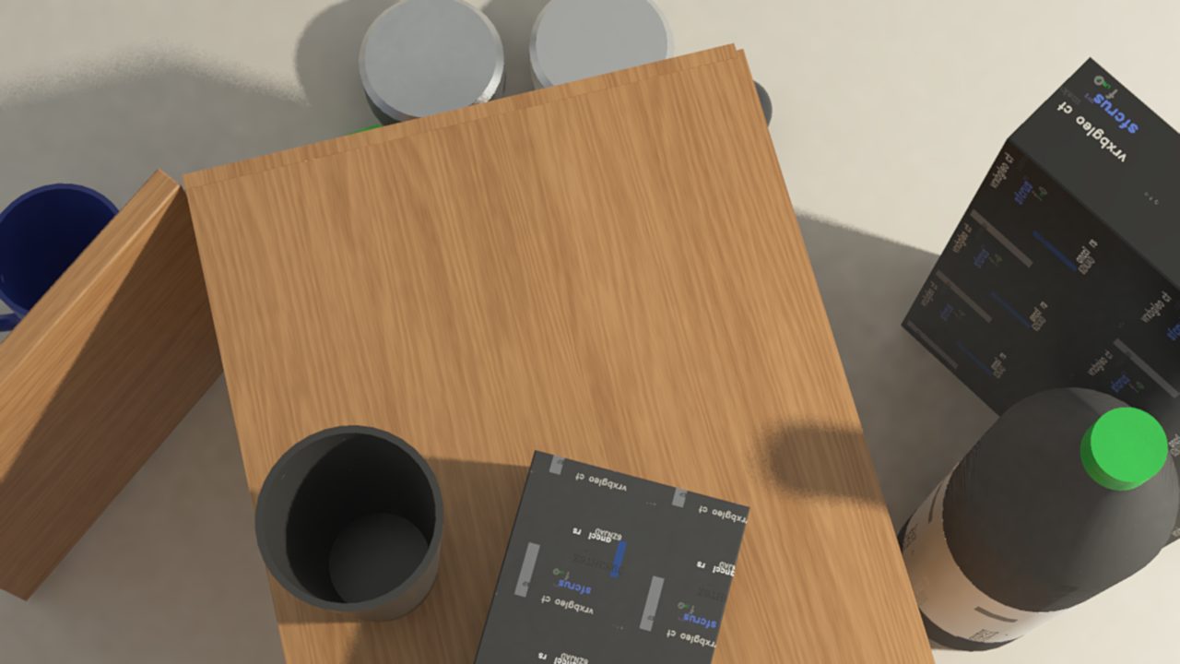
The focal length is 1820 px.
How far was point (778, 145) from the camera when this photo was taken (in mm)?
1082

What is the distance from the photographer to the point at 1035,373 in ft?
3.106

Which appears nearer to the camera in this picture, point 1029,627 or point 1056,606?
point 1056,606

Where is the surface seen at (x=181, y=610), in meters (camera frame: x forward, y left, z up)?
(1.002, 0.225, -0.153)

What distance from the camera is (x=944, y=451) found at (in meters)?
1.028

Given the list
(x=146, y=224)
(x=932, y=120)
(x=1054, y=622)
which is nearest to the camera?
(x=146, y=224)

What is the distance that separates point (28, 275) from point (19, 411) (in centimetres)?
18.6

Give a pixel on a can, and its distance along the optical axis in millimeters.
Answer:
(430,60), 1059 millimeters

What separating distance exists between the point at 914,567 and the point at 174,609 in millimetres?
403

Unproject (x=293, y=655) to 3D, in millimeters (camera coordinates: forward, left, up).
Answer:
(772, 126, -137)

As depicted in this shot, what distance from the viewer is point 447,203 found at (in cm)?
83.1

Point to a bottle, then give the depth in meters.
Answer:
[1040, 517], 0.756 meters

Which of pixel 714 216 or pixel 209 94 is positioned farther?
pixel 209 94

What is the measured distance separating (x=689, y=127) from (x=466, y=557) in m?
0.223

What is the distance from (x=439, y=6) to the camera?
1.069 m

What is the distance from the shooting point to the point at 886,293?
3.462 ft

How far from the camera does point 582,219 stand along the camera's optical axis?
0.829 meters

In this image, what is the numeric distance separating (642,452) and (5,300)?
36.0 centimetres

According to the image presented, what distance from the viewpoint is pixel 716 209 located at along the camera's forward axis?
83.0 cm
